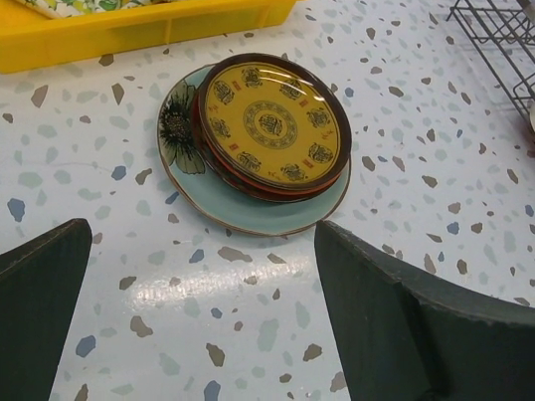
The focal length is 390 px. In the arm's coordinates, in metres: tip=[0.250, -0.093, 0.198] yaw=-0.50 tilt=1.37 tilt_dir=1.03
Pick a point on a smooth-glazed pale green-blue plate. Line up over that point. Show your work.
Smooth-glazed pale green-blue plate: at (233, 209)
Where the gripper would land: (160, 312)
Offset right in the picture ≈ 0.056 m
Offset up in the picture ≈ 0.085 m
Picture right, in the arm's axes = (cos(yaw), sin(yaw)) = (cos(-0.50), sin(-0.50)) = (0.878, -0.479)
Picture up, in the arm's axes = (-sin(yaw), cos(yaw)) = (0.479, 0.878)
Move = offset right × picture right + offset up × picture up = 0.056 × (0.878, -0.479) + 0.085 × (0.479, 0.878) = (0.090, 0.048) m
Target = tip + move = (0.250, -0.093) + (0.090, 0.048) = (0.340, -0.045) m
Distance to move = √(0.090² + 0.048²) = 0.102 m
Lined up before moving (within 0.02 m)? 0.102 ≥ 0.02, so no
